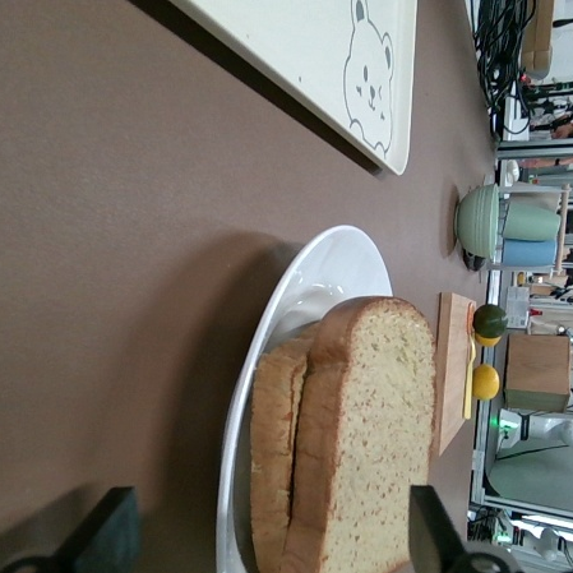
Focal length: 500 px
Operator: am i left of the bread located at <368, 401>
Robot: Yes
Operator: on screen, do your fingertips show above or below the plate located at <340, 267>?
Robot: Below
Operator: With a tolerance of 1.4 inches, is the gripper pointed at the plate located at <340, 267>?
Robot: No
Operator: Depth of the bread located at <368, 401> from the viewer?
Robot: ~8.8 inches
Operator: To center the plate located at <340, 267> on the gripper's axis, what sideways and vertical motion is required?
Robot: Right by 1.2 inches; up by 3.0 inches
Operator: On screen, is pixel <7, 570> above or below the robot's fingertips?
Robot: Below
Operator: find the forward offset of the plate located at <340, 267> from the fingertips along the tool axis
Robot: ~4.6 inches
